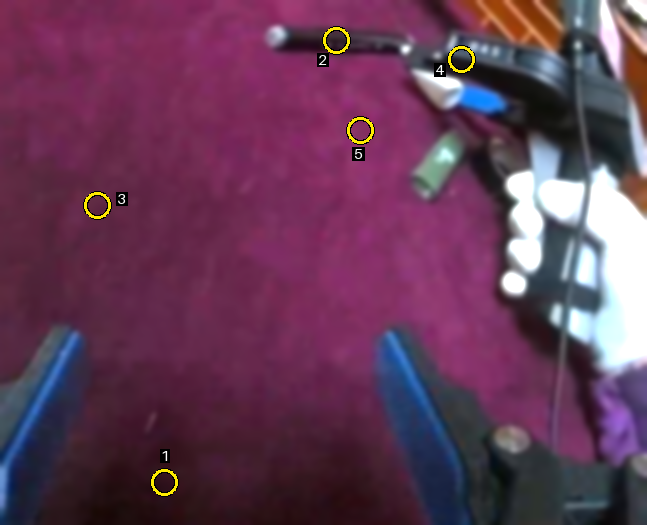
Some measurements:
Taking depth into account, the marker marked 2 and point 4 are 10.9 cm apart.
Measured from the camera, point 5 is 32.3 cm away.
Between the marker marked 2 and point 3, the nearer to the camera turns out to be point 3.
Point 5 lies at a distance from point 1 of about 24.1 cm.
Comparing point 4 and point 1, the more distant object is point 4.
